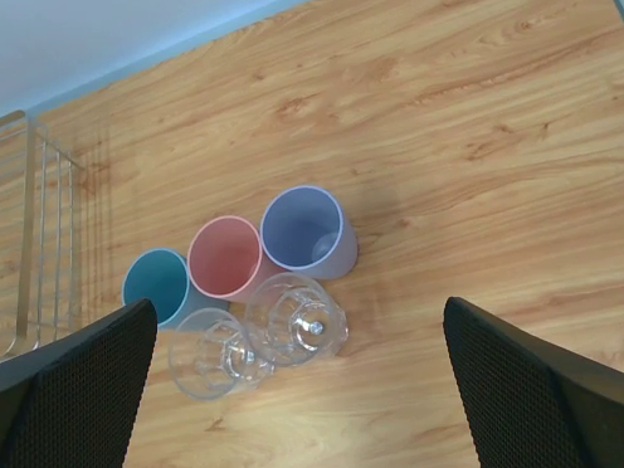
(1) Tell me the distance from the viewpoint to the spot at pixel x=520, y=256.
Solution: ~465 mm
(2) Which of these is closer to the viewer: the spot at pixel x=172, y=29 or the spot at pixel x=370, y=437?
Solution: the spot at pixel x=370, y=437
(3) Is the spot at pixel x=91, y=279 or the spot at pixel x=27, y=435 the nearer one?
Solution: the spot at pixel x=27, y=435
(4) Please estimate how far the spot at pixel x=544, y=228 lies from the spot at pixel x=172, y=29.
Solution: ~548 mm
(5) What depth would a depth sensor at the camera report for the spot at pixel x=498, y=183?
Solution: ~490 mm
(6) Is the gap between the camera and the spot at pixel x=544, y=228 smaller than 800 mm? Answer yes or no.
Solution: yes
